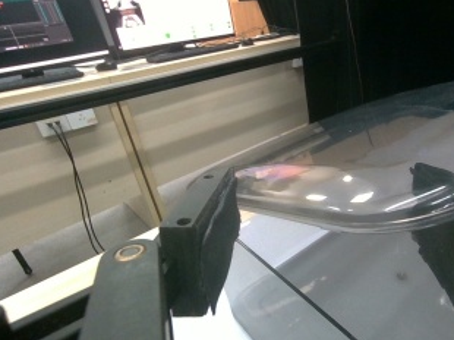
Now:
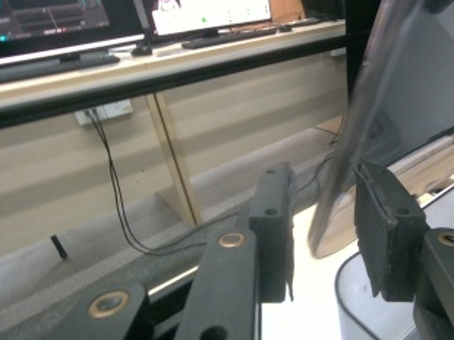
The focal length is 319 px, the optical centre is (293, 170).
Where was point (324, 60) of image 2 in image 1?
[286, 71]
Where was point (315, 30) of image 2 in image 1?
[276, 43]
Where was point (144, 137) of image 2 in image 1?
[110, 147]
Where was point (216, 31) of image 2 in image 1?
[181, 46]
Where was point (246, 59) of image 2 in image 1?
[205, 70]
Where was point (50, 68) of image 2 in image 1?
[12, 83]
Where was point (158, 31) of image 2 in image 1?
[123, 46]
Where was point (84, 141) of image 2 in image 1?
[47, 153]
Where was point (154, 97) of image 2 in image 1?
[119, 109]
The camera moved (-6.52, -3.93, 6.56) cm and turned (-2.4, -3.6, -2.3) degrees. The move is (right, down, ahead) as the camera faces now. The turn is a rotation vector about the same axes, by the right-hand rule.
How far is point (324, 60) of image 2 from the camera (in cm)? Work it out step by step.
Same point in image 1: (286, 71)
Lens distortion: small
With the camera's turn undone = (286, 71) rotated by (2.4, 3.6, 2.3) degrees = (310, 56)
Parallax in x = 310 - 324 = -14 px
Pixels from centre = 310 - 293 = 17 px
Depth = (focal length · move right - pixels from centre · move ahead) / parallax = (319 · (-6.52) - 17 · 6.56) / (-14) = (-2079.88 - 111.52) / (-14) = -2191.4 / (-14) = 156.5 cm
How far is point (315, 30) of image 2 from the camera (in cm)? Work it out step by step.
Same point in image 1: (276, 43)
Lens distortion: small
With the camera's turn undone = (276, 43) rotated by (2.4, 3.6, 2.3) degrees = (301, 27)
Parallax in x = 301 - 315 = -14 px
Pixels from centre = 301 - 293 = 8 px
Depth = (focal length · move right - pixels from centre · move ahead) / parallax = (319 · (-6.52) - 8 · 6.56) / (-14) = (-2079.88 - 52.48) / (-14) = -2132.36 / (-14) = 152.3 cm
